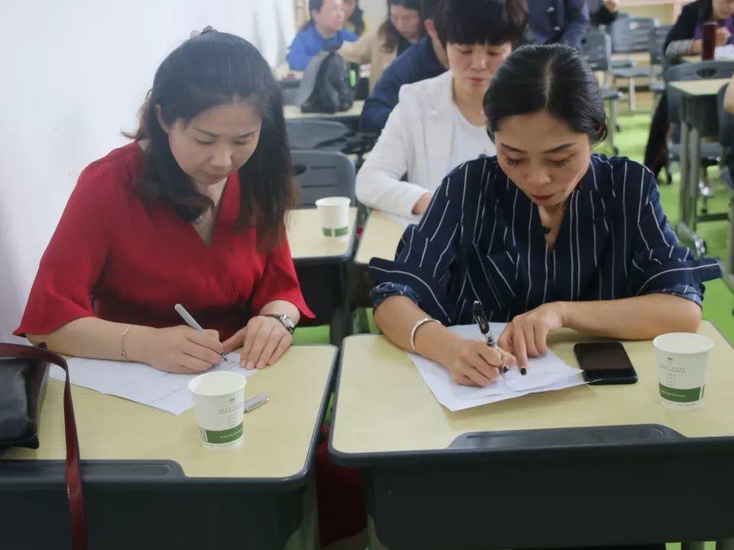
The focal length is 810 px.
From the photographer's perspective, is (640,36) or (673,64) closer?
(673,64)

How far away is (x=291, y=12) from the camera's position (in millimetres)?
7258

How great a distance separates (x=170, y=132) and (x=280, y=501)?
776 millimetres

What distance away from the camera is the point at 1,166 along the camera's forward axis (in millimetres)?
1635

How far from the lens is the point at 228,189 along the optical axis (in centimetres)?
176

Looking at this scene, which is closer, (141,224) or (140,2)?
(141,224)

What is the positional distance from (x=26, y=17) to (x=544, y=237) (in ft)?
3.86

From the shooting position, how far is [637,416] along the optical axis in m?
1.20

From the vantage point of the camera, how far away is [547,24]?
4.68 m

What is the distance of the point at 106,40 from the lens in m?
2.22

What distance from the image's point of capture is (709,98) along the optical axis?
3.77 metres

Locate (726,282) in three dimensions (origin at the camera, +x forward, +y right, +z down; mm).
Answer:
(3607, 1582, 32)

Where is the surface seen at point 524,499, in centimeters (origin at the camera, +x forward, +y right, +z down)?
(120, 23, 33)

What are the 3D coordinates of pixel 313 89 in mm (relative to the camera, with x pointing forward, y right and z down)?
(4101, -273, -937)

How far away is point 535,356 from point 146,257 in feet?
2.65

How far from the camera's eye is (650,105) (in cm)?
835

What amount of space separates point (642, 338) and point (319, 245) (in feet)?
3.34

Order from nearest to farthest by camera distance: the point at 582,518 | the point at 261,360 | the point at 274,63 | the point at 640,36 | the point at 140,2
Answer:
the point at 582,518
the point at 261,360
the point at 140,2
the point at 274,63
the point at 640,36

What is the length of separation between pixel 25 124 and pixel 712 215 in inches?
142

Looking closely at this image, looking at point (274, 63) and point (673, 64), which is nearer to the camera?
point (673, 64)

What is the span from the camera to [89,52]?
208cm

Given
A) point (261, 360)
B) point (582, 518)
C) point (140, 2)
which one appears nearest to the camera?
point (582, 518)

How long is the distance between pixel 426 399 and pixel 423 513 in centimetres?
18
